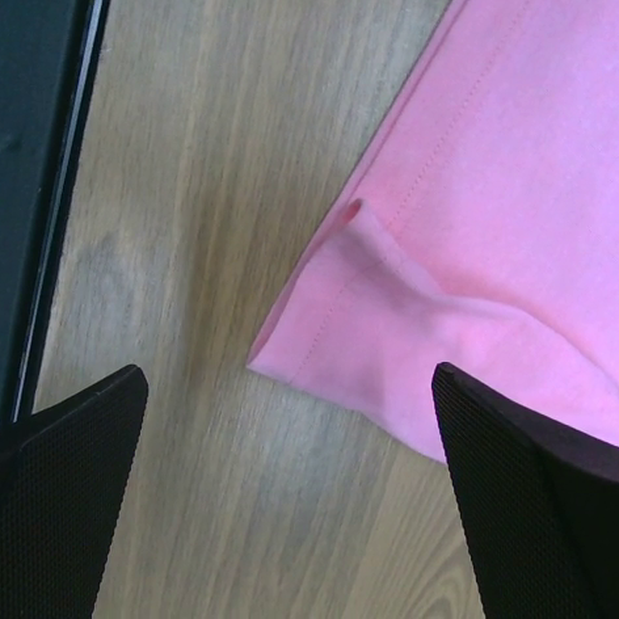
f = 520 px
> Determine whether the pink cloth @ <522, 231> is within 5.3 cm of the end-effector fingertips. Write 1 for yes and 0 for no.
0
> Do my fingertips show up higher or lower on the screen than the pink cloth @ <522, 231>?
lower
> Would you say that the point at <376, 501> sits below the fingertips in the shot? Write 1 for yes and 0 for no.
1
